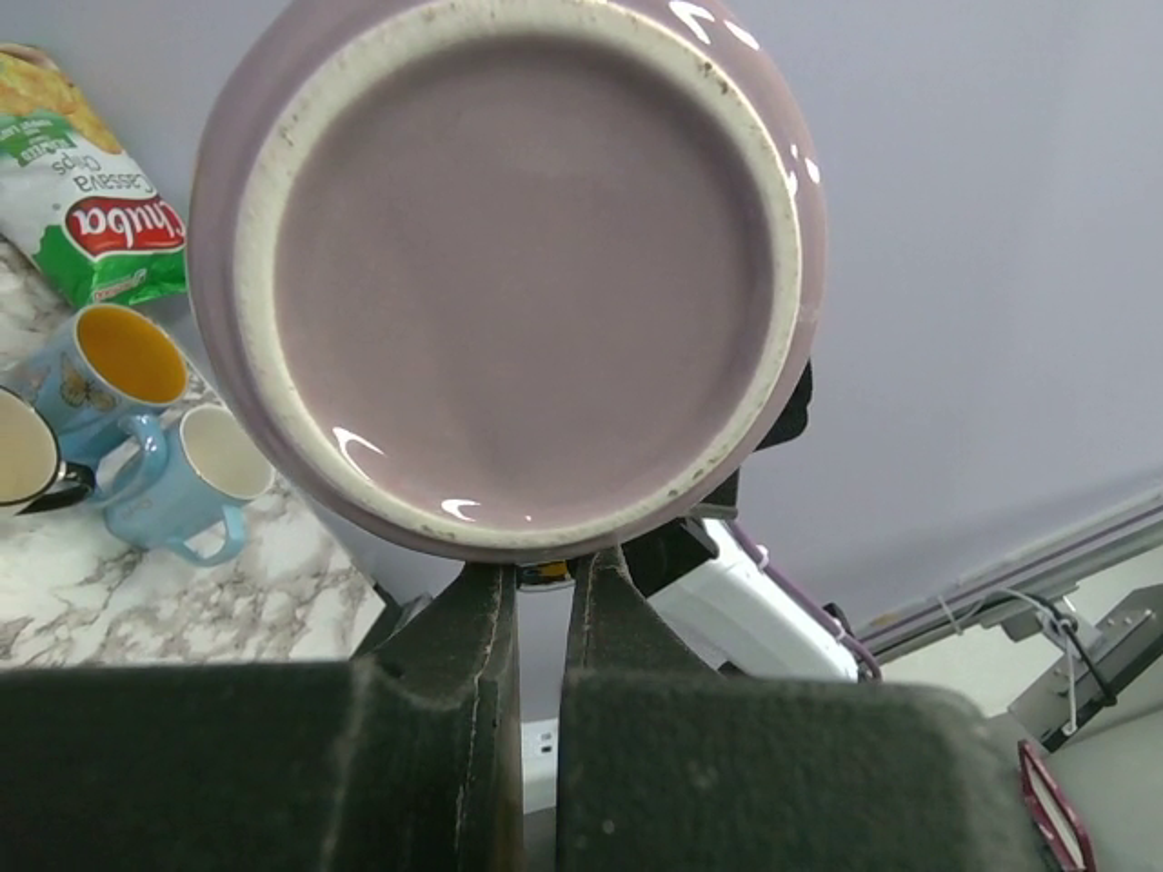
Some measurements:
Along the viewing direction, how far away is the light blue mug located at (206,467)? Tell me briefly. Depth: 550 mm.
